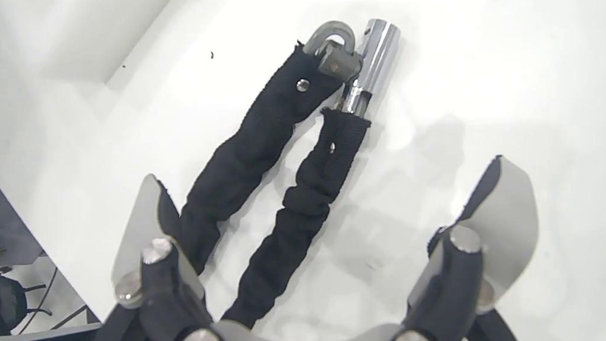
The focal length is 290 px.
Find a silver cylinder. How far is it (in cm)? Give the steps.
Pixel: (376, 50)
Edges: (353, 114), (388, 21)
Span in pixels = √((388 - 353)² + (114 - 21)²) = 99 px
Real span ≈ 5.0 cm
Depth = focal length × real span / span in pixels = 290 × 5.0 / 99 = 14.6 cm
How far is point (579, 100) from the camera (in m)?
0.13
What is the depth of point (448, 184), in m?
0.16
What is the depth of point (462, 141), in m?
0.15
